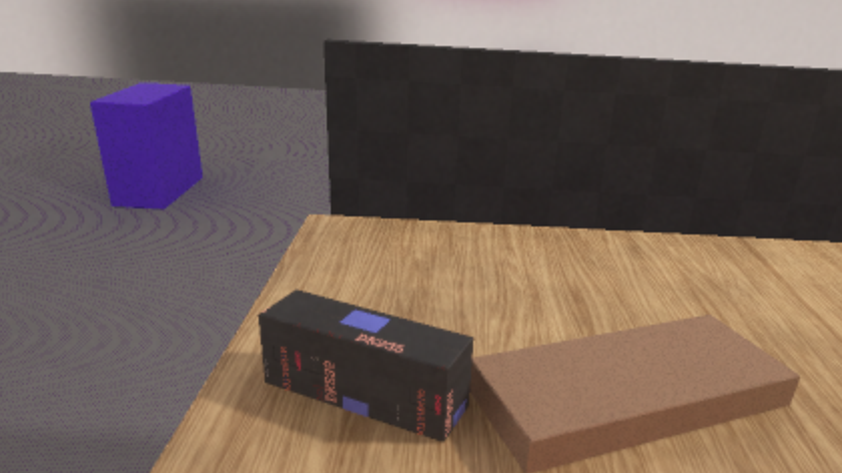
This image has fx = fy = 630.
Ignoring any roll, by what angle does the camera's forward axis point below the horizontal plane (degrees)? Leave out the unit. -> 23
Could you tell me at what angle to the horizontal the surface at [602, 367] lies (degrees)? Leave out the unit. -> 0
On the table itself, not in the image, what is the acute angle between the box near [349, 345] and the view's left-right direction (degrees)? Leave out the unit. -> 26
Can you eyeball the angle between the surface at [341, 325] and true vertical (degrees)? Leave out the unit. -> 89
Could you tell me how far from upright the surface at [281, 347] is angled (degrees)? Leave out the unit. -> 0
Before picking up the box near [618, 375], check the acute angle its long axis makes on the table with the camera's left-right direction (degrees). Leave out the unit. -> 19
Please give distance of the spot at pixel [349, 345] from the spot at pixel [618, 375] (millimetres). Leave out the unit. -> 144
